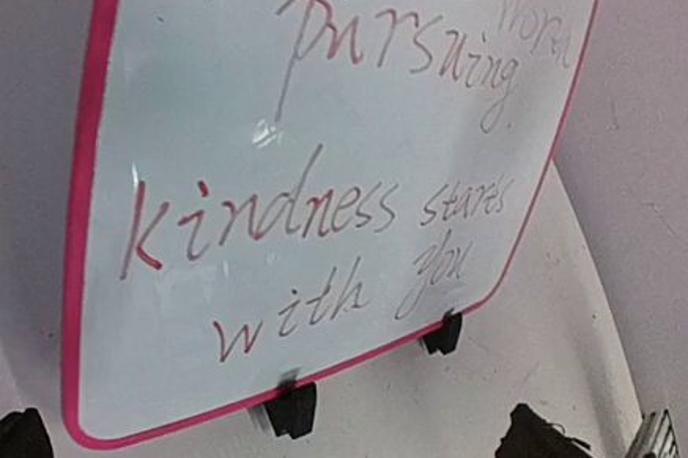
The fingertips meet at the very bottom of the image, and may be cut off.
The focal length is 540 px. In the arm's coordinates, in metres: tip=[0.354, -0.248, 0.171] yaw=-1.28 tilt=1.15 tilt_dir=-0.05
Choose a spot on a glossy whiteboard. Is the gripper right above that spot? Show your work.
Glossy whiteboard: pixel (344, 11)
Going straight down, the gripper lands at: (56, 455)
Offset right in the image ≈ 0.027 m
Offset up in the image ≈ 0.141 m
Image right, in the arm's axes = (cos(yaw), sin(yaw)) = (cos(-1.28), sin(-1.28)) = (0.287, -0.958)
Image up, in the arm's axes = (-sin(yaw), cos(yaw)) = (0.958, 0.287)
Move = offset right × image right + offset up × image up = 0.027 × (0.287, -0.958) + 0.141 × (0.958, 0.287) = (0.143, 0.015) m
Goal = tip + move = (0.354, -0.248) + (0.143, 0.015) = (0.497, -0.233) m
Length of the move = √(0.143² + 0.015²) = 0.144 m
Lined up (within 0.02 m)? 0.144 ≥ 0.02, so no
